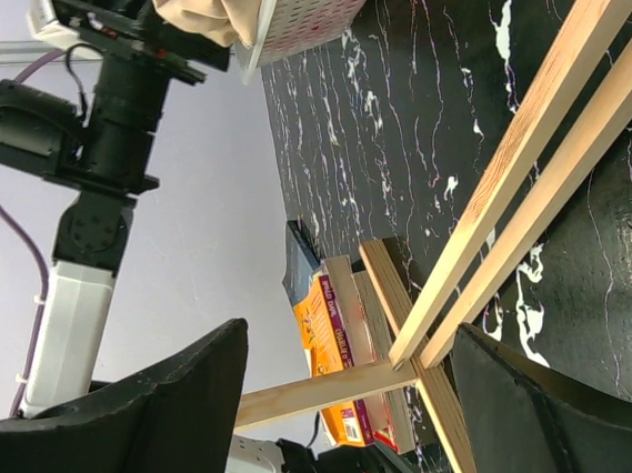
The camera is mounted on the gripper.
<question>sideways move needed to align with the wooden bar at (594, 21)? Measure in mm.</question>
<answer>Should be 76 mm to the right.</answer>
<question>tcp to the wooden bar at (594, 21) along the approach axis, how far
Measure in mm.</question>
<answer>Still 59 mm.</answer>
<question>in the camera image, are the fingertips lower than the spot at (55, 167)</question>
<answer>Yes.</answer>
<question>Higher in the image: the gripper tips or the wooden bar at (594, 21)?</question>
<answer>The wooden bar at (594, 21) is higher in the image.</answer>
